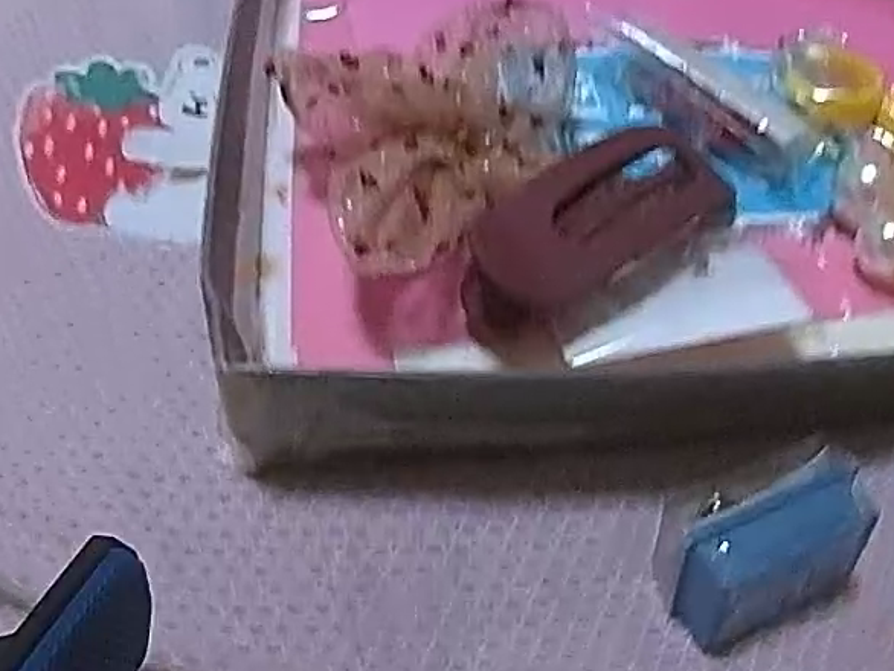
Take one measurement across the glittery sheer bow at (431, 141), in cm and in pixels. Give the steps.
Real size ≈ 7.2 cm
Opposite edges: (320, 168), (566, 109)
Size in the image = √((566 − 320)² + (168 − 109)²) = 253 px
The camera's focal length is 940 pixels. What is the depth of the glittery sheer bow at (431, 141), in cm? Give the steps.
Depth = focal length × real size ÷ size in the image = 940 × 7.2 ÷ 253 = 26.8 cm
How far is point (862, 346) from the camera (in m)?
0.254
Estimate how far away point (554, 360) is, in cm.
22.7
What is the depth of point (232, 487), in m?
0.203
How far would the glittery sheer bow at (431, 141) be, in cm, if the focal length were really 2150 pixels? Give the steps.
Depth = focal length × real size ÷ size in the image = 2150 × 7.2 ÷ 253 = 61.2 cm
